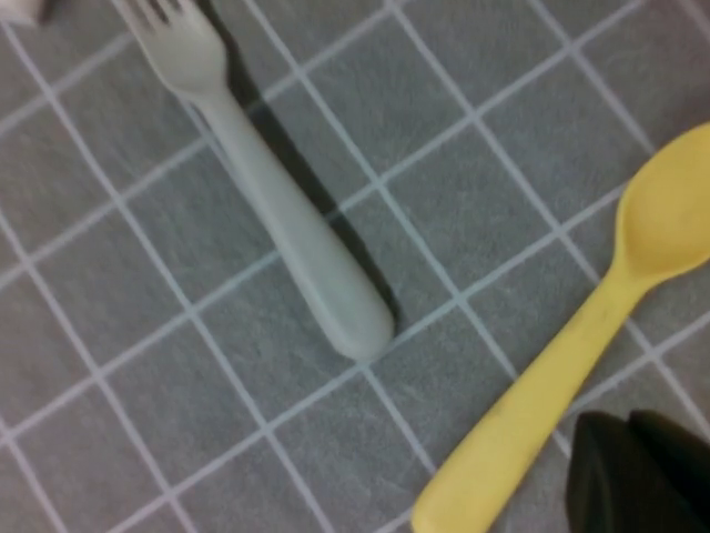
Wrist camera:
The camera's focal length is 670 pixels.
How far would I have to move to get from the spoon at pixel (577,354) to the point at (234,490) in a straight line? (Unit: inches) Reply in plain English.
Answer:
Best guess: 5.1 inches.
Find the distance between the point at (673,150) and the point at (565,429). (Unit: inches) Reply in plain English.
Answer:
Best guess: 4.0 inches.
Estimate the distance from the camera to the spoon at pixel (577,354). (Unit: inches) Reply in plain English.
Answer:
Its depth is about 8.9 inches.
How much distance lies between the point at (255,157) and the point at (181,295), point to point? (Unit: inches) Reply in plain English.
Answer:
It comes to 2.3 inches.
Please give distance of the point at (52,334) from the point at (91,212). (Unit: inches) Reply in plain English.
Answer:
Close to 1.9 inches.
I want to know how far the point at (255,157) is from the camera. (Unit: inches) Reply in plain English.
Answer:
Maybe 9.7 inches.
